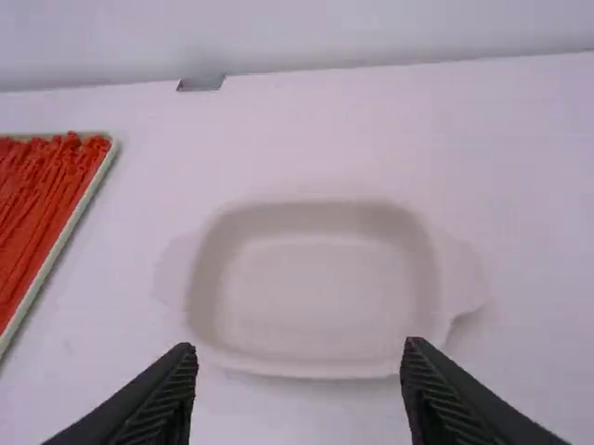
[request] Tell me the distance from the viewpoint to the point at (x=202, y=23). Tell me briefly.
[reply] Depth: 46.7 cm.
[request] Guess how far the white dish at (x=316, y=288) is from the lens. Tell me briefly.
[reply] 29.8 cm from the camera.
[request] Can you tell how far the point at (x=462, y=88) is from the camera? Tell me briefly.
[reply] Maybe 42.0 cm.
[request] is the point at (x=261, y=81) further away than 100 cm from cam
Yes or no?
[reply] No.
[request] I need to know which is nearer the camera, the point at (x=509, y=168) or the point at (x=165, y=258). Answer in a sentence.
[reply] The point at (x=165, y=258) is closest.
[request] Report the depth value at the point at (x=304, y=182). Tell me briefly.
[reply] Looks like 37.1 cm.
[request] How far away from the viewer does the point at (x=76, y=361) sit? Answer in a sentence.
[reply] It's 29.4 cm away.
